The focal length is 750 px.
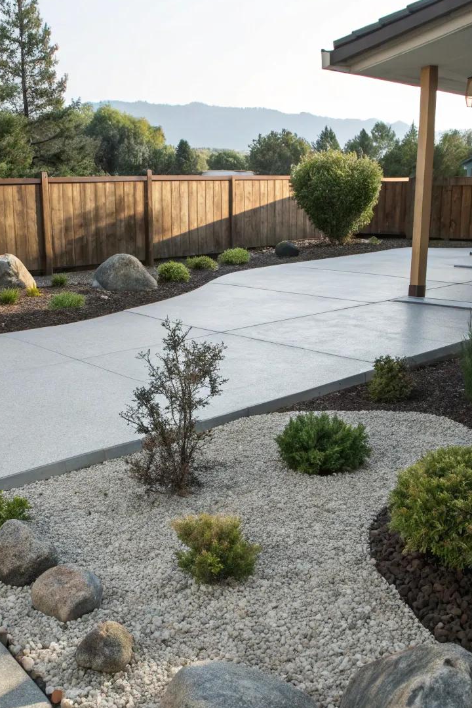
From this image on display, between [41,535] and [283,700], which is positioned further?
[41,535]

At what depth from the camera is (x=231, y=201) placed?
16.2 m

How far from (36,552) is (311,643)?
4.20 ft

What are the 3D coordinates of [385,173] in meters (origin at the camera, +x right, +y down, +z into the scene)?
(6.98, -8.46, 35.26)

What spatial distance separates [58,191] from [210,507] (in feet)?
33.9

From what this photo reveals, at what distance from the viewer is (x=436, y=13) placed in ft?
26.1

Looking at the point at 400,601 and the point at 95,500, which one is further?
the point at 95,500

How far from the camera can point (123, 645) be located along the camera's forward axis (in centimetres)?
274

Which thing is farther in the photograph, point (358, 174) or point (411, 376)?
point (358, 174)

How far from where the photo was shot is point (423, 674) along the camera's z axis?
2.12 m

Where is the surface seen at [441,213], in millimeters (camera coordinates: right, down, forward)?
(5230, -3578, 19161)

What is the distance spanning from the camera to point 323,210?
53.5ft

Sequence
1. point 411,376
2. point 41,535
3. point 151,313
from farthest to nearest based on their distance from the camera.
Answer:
point 151,313 > point 411,376 > point 41,535

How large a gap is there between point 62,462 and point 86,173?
3218cm

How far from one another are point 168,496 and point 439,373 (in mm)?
3468

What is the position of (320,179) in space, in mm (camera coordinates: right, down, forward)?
(1776, -3656, 15754)

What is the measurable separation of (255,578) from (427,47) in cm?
740

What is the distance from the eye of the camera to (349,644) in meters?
2.85

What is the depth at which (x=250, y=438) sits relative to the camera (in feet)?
16.9

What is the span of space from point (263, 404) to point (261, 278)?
23.8 ft

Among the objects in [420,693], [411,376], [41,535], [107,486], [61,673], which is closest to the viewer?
[420,693]

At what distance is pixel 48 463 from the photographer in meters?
4.59

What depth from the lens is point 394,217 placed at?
19.5 metres
